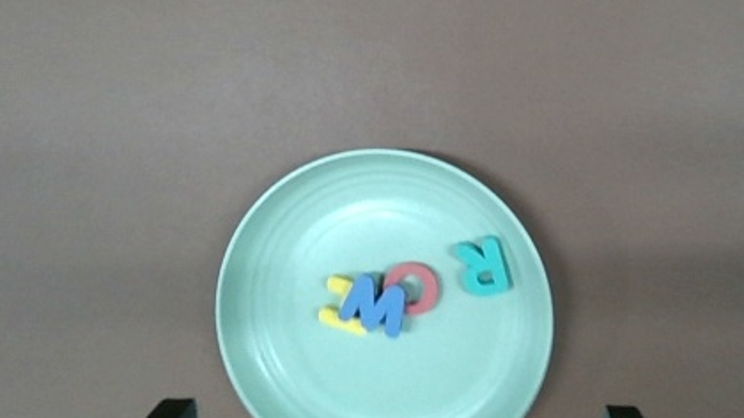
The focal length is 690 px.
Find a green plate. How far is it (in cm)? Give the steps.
Position in the image: (381, 410)
Opposite edges: (217, 316), (551, 316)
Size in the image = 551 − 217 = 334 px
True size ≈ 19.9 cm
Depth = focal length × true size / size in the image = 690 × 19.9 / 334 = 41.1 cm
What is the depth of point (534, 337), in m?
0.400
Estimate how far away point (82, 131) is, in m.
0.436
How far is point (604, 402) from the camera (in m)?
0.417
